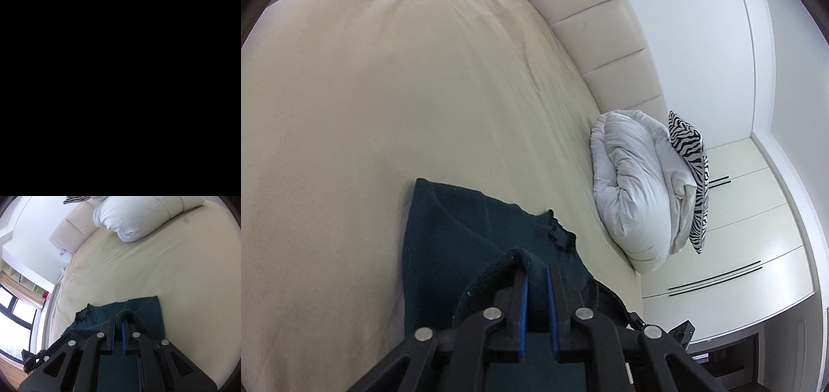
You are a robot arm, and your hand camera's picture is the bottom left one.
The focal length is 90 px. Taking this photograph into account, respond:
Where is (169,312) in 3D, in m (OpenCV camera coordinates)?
(0.112, 0.041, 0.178)

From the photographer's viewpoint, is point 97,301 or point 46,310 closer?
point 97,301

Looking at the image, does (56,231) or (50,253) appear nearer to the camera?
(56,231)

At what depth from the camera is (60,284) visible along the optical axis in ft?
5.633

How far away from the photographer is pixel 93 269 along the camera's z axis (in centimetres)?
50.1

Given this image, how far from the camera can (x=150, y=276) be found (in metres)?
0.252

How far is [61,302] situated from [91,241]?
79.8 cm

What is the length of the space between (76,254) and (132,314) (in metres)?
1.527

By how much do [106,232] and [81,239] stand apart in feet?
2.772

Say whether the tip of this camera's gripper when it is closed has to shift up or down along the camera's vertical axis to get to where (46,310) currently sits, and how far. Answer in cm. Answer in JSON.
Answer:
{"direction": "down", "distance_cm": 28.2}

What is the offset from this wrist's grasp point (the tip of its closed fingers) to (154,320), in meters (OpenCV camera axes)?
(0.078, 0.022, 0.057)

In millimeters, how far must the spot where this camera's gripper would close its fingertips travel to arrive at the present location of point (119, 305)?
139

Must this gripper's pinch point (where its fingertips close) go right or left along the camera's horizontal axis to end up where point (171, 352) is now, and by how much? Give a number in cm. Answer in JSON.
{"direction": "right", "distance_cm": 3.9}

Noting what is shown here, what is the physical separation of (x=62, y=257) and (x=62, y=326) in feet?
6.048

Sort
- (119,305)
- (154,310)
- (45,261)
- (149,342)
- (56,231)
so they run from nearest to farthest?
(149,342), (154,310), (119,305), (56,231), (45,261)

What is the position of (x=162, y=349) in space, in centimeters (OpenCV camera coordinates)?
(3.4, 4.3, 5.5)

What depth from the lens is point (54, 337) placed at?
1.501ft

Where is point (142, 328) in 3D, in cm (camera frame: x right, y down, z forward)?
(3.4, 4.9, 11.8)

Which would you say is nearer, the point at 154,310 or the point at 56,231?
the point at 154,310

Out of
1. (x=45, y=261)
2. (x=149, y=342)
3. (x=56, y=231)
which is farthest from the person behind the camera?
(x=45, y=261)

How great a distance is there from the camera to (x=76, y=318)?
37.9cm

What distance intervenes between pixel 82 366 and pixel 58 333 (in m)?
0.562

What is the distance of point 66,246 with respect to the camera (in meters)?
1.391

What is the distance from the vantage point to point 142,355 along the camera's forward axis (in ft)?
0.169

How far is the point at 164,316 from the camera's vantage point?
0.597 feet

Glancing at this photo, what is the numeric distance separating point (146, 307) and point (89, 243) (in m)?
1.163

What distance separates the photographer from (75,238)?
1316 mm
